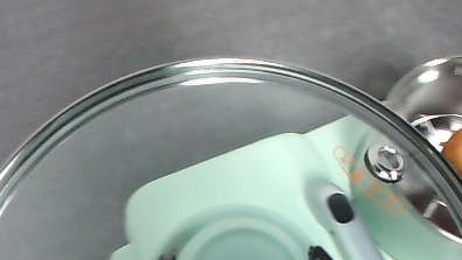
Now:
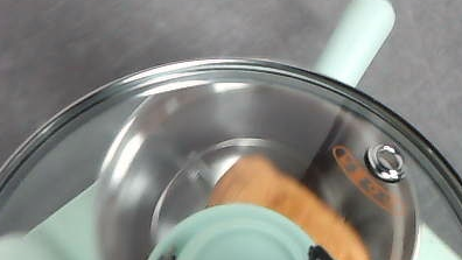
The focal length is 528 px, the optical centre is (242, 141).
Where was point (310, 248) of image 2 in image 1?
on the gripper
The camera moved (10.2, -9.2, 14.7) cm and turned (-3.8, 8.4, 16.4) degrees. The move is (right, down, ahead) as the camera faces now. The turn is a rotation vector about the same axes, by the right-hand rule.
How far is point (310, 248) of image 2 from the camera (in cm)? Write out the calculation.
In image 1: it moves with the camera, so can't triangulate
Estimated depth ≈ 11.8 cm
